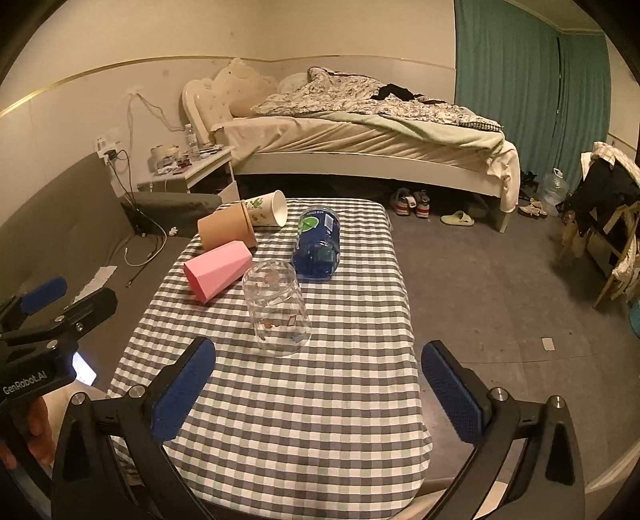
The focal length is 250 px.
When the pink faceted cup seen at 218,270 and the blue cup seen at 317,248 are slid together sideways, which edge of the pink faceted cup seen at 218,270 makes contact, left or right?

Right

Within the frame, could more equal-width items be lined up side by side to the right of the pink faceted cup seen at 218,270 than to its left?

Yes

